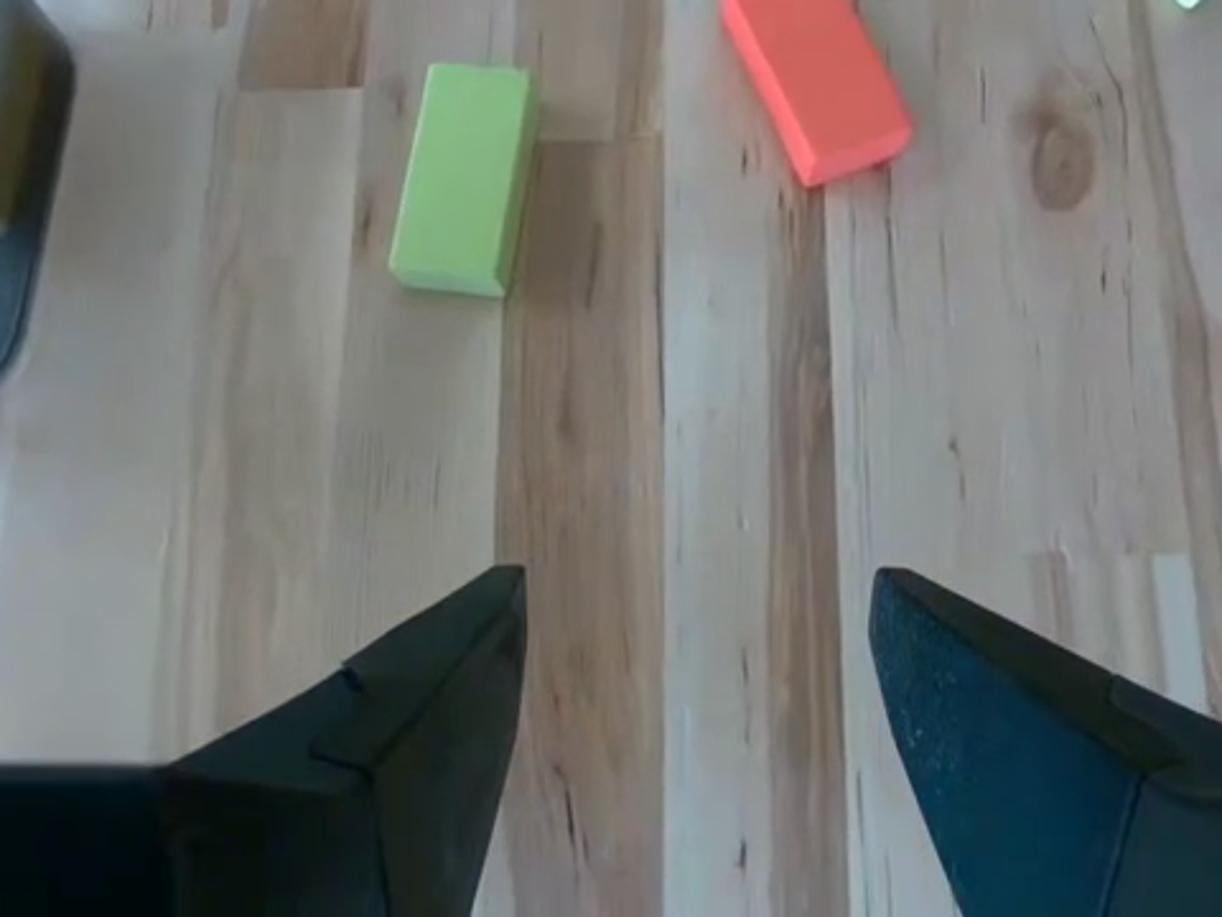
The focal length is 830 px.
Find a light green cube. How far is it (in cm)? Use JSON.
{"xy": [474, 126], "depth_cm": 21.9}
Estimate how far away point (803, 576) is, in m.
0.206
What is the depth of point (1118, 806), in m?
0.063
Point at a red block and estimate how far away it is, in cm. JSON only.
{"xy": [815, 64], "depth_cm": 21.7}
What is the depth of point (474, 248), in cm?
21.3
